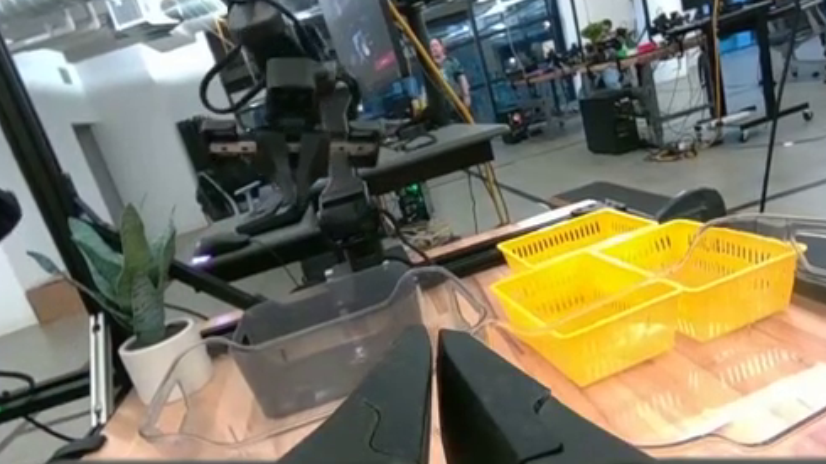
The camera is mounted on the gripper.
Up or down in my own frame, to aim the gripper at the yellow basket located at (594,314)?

down

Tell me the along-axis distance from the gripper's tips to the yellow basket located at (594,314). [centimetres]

32.5 centimetres

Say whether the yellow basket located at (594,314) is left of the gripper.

no

